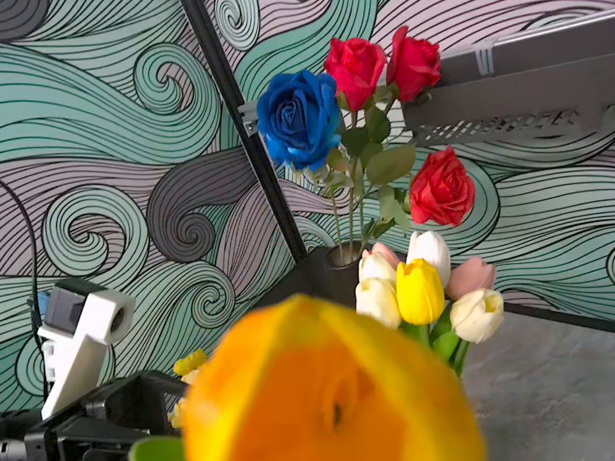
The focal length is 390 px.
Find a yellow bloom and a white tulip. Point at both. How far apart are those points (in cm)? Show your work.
Yellow bloom: at (420, 295), depth ≈ 27.5 cm
White tulip: at (479, 310), depth ≈ 26.6 cm
Offset across the image ≈ 3.8 cm
Depth offset = 27.5 − 26.6 = 0.9 cm
Straight-line distance = √(offset across the image² + depth offset²) = √(3.8² + 0.9²) = 3.9 cm
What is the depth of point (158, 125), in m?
0.72
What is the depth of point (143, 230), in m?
0.72
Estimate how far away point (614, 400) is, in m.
0.51
